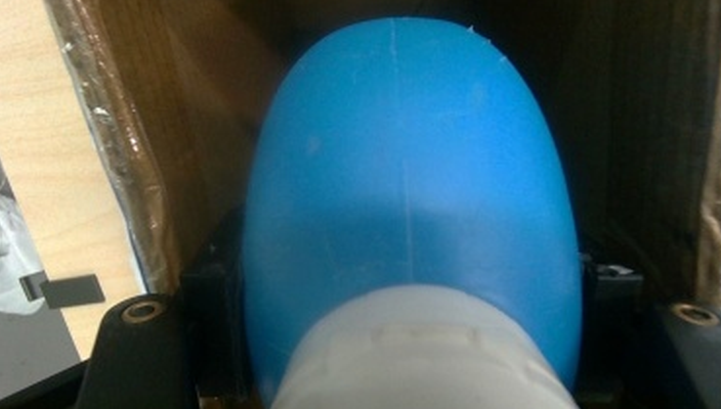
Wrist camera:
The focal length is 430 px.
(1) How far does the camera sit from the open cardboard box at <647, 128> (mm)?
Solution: Looks like 78 millimetres.
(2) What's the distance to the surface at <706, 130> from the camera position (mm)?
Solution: Roughly 65 millimetres.
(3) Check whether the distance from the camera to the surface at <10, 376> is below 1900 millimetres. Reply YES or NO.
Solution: YES.
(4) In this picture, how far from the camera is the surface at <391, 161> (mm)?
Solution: Estimated at 70 millimetres.
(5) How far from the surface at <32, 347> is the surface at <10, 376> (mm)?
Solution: Around 137 millimetres.
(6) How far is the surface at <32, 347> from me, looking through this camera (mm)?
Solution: It's about 1101 millimetres away.
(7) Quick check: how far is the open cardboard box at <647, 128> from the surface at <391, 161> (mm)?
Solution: 48 millimetres
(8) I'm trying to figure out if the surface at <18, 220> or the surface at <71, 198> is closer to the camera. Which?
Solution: The surface at <71, 198> is the nearer one.
